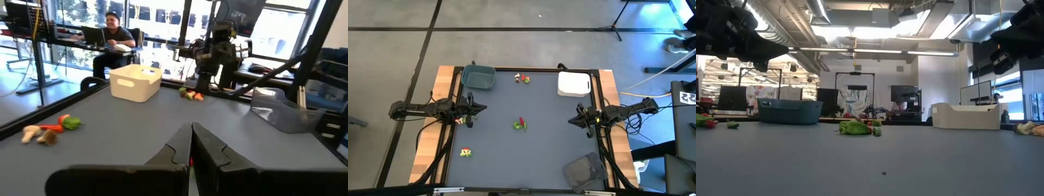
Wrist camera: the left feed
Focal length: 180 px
**Question:** i need the depth for the grey bench at <125, 130>
Answer in inches. Digits only.
**Answer:** 16.2

**Question:** Camera-wise, the dark grey tray at <280, 111> or the person at <111, 37>, which is closer?
**Answer:** dark grey tray

**Question:** Range to the white tub at <136, 82>? Answer in inches. Digits only.
**Answer:** 21.5

**Question:** depth of the surface at <77, 32>
Answer in inches. Digits only.
**Answer:** 90.5

**Question:** Which object, the surface at <148, 76> or the surface at <19, 17>, has more distance to the camera?
**Answer:** surface at <19, 17>

**Question:** is the surface at <63, 100> nearer to camera compared to the surface at <59, 17>
**Answer:** yes

**Question:** The surface at <206, 156> vs the surface at <18, 60>, which is nearer the lens?
**Answer:** surface at <206, 156>

